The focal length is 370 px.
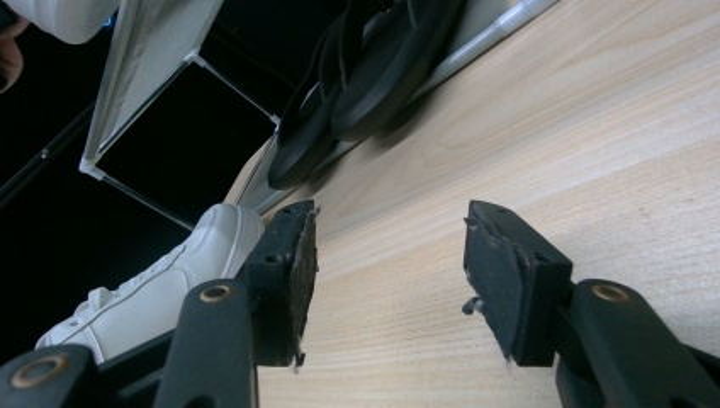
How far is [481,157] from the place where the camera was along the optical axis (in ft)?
0.563

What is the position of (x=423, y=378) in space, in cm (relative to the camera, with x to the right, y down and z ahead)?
(2.2, 6.1, 12.9)

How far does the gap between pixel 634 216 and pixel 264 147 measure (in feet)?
2.180

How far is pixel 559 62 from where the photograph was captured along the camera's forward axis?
0.542 feet

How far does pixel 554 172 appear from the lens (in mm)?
133

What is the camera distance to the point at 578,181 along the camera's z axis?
0.405 ft

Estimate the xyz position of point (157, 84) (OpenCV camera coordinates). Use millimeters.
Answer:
(-272, -161, 493)

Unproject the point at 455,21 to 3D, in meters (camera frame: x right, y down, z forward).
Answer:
(0.069, -0.131, 0.263)

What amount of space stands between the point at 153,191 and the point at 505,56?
1.435 meters

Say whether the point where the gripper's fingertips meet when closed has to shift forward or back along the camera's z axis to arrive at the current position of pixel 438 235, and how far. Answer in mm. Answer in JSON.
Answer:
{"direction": "forward", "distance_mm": 52}

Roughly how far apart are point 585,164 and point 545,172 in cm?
1.4

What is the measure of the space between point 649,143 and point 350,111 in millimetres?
163

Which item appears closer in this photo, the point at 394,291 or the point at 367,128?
the point at 394,291

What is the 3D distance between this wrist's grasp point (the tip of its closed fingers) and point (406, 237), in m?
0.073

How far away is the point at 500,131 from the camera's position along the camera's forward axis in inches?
6.71

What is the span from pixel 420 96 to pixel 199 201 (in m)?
1.400

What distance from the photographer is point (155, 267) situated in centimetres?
30.4

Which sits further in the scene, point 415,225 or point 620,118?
point 415,225

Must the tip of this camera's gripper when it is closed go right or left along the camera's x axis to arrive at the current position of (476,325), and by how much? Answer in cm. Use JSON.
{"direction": "right", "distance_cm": 3.0}

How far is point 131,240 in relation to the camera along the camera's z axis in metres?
1.249

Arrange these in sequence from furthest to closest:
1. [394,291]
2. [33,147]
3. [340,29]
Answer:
1. [33,147]
2. [340,29]
3. [394,291]

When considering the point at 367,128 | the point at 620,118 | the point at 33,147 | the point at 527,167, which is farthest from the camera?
the point at 33,147

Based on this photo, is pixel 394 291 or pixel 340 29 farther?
pixel 340 29

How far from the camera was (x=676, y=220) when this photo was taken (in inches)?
3.72

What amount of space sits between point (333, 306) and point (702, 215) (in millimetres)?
156

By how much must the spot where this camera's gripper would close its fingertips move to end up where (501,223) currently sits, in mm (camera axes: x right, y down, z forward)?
(24, -2, -28)

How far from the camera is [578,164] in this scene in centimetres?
12.7
